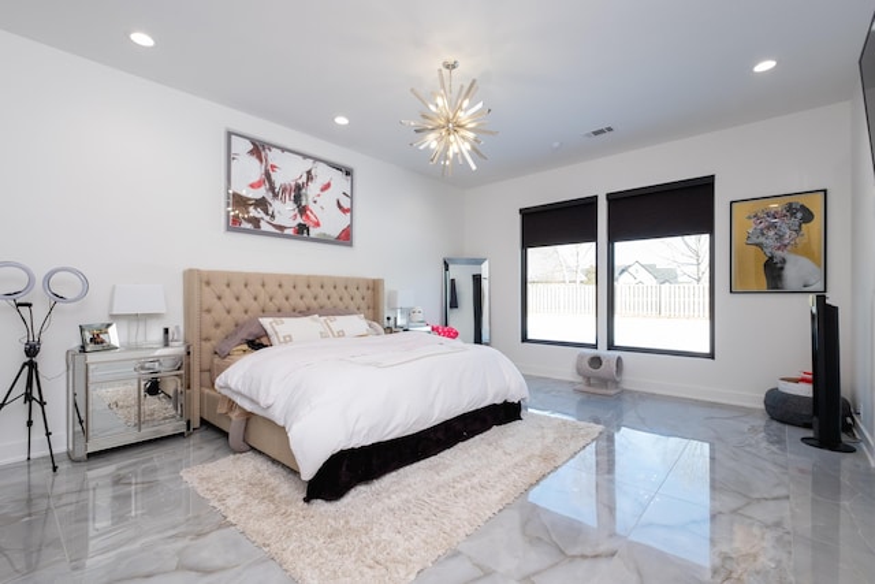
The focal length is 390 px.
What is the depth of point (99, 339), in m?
3.012
